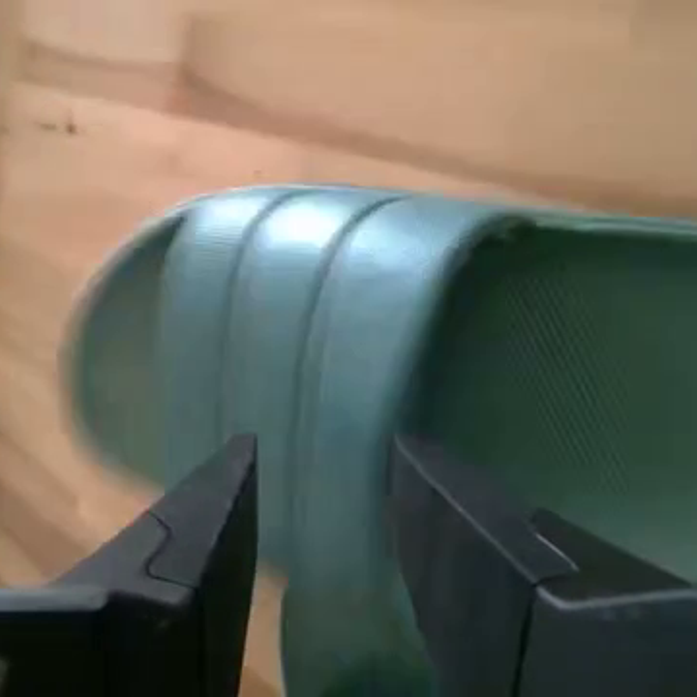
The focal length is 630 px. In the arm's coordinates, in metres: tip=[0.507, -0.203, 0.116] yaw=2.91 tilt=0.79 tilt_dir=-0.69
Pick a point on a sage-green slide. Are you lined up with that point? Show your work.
Sage-green slide: pixel (626, 357)
Where the gripper would land if lowered vertically: (472, 420)
Offset right in the picture ~ 0.028 m
Offset up in the picture ~ 0.016 m
Picture right, in the arm's axes = (cos(yaw), sin(yaw)) = (cos(2.91), sin(2.91)) = (-0.973, 0.230)
Picture up, in the arm's axes = (-sin(yaw), cos(yaw)) = (-0.230, -0.973)
Move = offset right * picture right + offset up * picture up = 0.028 * (-0.973, 0.230) + 0.016 * (-0.230, -0.973) = (-0.031, -0.009) m
New position = tip + move = (0.507, -0.203) + (-0.031, -0.009) = (0.476, -0.212) m
Length of the move = sqrt((-0.031)**2 + (-0.009)**2) = 0.032 m
Lined up (within 0.02 m)? 0.032 >= 0.02, so no
